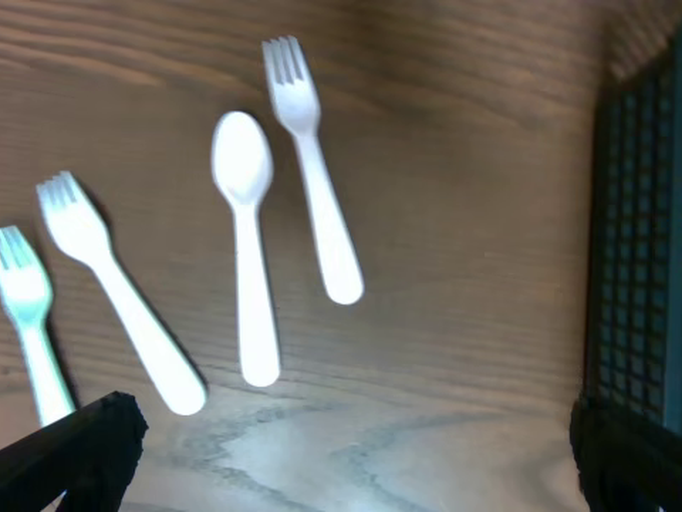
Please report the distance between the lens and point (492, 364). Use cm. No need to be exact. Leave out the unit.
29
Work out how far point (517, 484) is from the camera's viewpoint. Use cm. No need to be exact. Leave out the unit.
29
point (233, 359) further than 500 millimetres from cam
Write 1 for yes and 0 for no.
0
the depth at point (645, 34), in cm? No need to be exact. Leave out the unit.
30
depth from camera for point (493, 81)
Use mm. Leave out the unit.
290
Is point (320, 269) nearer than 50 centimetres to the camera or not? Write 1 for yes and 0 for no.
1
